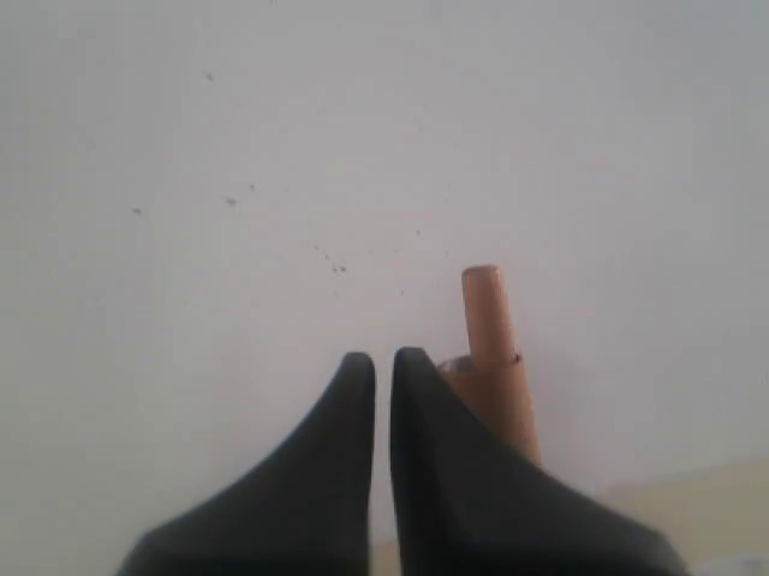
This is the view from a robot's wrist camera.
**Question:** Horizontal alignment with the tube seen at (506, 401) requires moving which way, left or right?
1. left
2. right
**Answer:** 2.

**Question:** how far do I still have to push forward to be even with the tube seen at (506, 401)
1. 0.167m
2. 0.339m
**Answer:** 1.

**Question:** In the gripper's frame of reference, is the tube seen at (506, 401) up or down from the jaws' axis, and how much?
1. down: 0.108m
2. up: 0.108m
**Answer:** 1.

